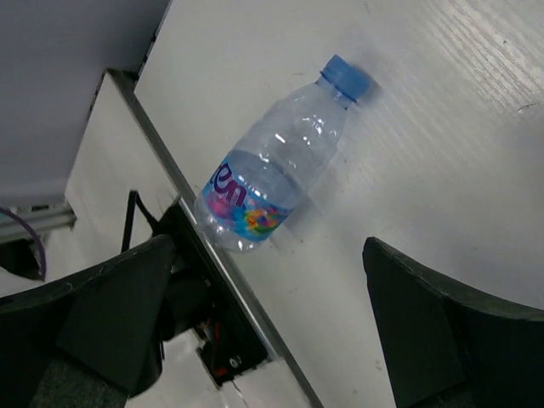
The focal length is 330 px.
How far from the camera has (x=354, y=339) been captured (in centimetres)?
28.1

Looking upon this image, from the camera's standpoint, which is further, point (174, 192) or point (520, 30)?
point (174, 192)

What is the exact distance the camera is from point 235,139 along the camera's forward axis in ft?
1.057

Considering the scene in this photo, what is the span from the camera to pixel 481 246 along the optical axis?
0.209m

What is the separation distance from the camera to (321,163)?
0.799ft

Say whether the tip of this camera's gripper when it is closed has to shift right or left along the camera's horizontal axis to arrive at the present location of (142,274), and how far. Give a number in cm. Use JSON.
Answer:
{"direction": "left", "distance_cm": 4.3}

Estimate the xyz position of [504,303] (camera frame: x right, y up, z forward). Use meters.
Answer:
(0.052, -0.023, 0.076)

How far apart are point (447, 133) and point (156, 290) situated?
0.622 ft

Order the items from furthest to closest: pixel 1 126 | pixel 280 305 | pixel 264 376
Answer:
pixel 1 126, pixel 264 376, pixel 280 305

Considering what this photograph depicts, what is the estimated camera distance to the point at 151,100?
39.3 cm

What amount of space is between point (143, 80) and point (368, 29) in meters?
0.283

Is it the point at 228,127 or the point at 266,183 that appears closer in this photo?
the point at 266,183

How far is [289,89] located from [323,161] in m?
0.074

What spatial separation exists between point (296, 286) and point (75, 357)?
24.0cm

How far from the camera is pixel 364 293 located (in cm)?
26.6

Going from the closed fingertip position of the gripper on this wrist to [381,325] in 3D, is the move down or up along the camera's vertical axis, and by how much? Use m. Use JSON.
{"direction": "down", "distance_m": 0.027}

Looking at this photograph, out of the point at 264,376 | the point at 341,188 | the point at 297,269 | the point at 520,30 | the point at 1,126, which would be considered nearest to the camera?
the point at 520,30

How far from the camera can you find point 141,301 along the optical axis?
0.389 ft

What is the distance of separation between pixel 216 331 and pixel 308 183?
219 millimetres

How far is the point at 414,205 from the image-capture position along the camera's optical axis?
0.754 feet

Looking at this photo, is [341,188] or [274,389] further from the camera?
[274,389]

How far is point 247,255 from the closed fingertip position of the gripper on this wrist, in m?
0.197

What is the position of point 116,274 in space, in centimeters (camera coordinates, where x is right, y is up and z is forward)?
(-5.0, -2.2, 10.1)

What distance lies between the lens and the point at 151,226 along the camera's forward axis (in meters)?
0.411

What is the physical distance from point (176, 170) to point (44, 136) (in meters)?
0.226

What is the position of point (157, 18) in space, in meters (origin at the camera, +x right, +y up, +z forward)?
(-0.144, 0.217, 0.391)

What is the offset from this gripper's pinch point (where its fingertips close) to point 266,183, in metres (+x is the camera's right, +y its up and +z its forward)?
(-0.003, 0.032, 0.086)
